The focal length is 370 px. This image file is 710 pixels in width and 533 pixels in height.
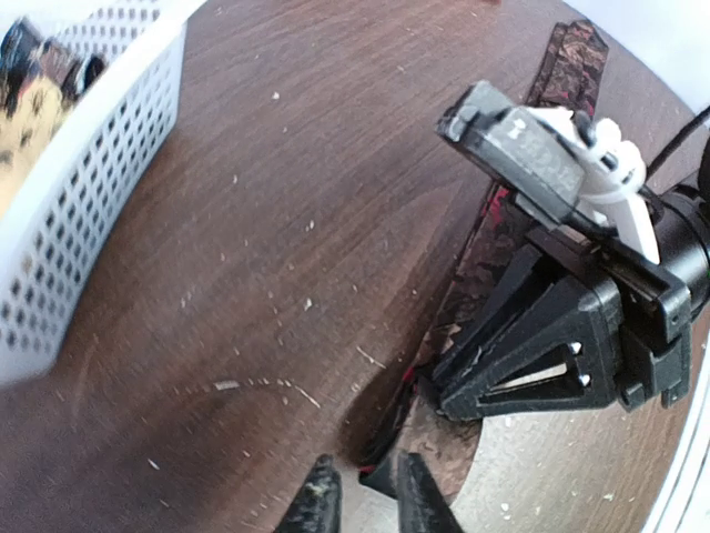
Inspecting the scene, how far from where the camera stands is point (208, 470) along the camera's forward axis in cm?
16.0

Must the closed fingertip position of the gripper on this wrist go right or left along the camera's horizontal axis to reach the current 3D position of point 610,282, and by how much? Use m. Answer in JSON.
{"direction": "right", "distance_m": 0.089}

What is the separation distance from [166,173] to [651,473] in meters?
0.399

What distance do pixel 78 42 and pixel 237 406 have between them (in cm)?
27.6

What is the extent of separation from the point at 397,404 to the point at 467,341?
5.0 centimetres

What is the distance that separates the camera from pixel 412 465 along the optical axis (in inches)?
3.40

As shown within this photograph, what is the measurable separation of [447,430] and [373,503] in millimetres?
104

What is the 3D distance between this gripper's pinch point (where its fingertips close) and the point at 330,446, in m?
0.090

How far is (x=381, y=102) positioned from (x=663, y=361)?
0.802 feet

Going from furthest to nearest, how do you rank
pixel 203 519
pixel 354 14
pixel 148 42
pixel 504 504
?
pixel 354 14
pixel 504 504
pixel 203 519
pixel 148 42

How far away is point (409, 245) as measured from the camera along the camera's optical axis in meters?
0.221

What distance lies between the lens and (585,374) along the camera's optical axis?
0.441 ft

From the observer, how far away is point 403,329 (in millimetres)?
202

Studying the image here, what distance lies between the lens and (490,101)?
0.107 metres

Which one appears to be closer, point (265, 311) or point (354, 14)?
point (265, 311)

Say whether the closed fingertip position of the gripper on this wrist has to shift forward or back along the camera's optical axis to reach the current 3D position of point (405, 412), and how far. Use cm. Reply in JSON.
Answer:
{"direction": "forward", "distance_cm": 7.4}

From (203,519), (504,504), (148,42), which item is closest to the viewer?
(148,42)

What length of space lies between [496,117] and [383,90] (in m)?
0.187

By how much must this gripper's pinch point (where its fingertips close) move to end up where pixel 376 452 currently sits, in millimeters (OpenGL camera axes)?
(4, -32, -74)

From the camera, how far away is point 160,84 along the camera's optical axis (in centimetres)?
16.4

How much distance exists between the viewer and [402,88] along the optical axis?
0.269m

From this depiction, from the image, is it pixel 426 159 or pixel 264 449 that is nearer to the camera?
pixel 264 449

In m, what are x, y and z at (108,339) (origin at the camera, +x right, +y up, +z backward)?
(-0.143, -0.034, -0.172)

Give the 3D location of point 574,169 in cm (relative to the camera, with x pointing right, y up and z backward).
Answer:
(7.0, 3.6, -10.9)

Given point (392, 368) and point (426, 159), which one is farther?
point (426, 159)

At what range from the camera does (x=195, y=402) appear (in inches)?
6.72

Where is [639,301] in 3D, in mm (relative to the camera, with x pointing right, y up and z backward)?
(100, -9, -110)
